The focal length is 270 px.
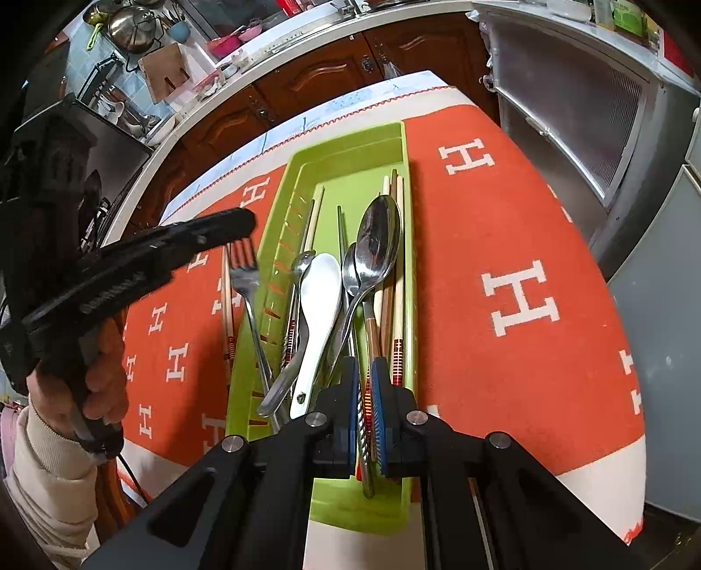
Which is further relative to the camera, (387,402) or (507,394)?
(507,394)

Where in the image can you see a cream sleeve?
(47, 465)

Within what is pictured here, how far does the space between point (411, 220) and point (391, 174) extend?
112 mm

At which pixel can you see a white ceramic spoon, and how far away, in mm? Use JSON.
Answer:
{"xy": [319, 290], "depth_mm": 188}

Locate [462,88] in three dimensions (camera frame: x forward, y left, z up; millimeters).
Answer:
(638, -329, 703)

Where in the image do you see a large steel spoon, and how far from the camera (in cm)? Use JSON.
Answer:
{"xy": [379, 237], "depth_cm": 17.2}

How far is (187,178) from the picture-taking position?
0.73 metres

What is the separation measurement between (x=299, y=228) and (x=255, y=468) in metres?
0.21

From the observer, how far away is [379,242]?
0.566 feet

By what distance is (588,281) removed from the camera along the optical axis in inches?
5.39

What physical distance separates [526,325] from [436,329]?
6.0 centimetres

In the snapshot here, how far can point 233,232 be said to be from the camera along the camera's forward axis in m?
0.14

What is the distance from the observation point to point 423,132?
0.829 ft

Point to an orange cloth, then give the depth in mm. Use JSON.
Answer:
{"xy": [504, 211], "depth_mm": 181}

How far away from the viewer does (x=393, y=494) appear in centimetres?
12.9

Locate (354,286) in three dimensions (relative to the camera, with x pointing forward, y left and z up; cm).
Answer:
(18.1, 0.6, 1.0)

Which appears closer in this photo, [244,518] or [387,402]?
[244,518]

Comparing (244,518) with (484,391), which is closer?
(244,518)

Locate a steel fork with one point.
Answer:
(245, 281)

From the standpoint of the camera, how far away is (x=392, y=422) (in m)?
0.08

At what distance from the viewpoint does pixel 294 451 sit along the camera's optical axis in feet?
0.21

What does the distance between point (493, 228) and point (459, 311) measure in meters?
0.07
